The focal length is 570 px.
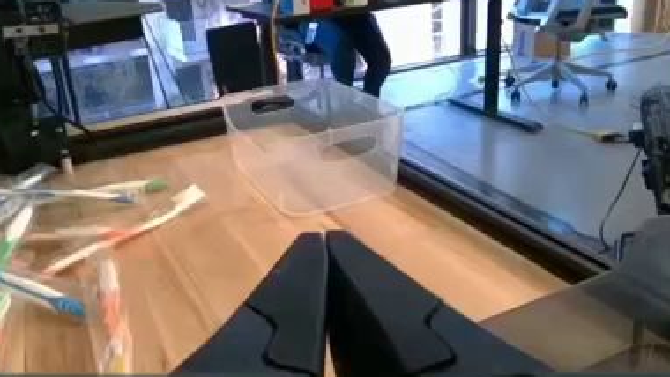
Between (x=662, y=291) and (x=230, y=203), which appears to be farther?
(x=230, y=203)

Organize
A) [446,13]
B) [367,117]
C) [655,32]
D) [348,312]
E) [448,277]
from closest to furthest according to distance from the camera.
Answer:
[348,312]
[448,277]
[367,117]
[446,13]
[655,32]

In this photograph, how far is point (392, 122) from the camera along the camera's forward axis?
1.785 ft

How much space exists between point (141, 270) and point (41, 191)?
19.5cm

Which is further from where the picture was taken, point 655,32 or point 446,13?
point 655,32

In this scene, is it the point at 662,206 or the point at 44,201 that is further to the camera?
the point at 662,206

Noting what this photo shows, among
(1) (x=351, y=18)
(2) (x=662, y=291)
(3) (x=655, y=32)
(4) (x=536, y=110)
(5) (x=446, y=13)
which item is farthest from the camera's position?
(3) (x=655, y=32)

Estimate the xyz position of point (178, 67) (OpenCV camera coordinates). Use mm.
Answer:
(-1069, -825, 3760)

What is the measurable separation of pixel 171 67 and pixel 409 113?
161.5 cm

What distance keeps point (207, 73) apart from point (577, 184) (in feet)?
7.957

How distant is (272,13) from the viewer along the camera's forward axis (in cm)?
239.5

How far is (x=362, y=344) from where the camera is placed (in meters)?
0.077

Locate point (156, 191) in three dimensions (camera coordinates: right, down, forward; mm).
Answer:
(-196, 3, 607)

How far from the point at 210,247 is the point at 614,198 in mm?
2336

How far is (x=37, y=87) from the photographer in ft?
2.111

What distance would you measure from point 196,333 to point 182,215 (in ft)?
0.623

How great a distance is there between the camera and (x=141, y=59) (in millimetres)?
3607

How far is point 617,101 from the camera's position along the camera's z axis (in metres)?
3.606

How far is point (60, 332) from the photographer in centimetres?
38.9

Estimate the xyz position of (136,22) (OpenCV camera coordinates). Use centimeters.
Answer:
(-40.1, -33.7, 109.7)

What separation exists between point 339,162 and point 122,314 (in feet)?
0.772

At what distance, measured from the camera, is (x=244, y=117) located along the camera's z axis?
2.351 feet

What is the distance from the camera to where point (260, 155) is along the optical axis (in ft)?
1.853
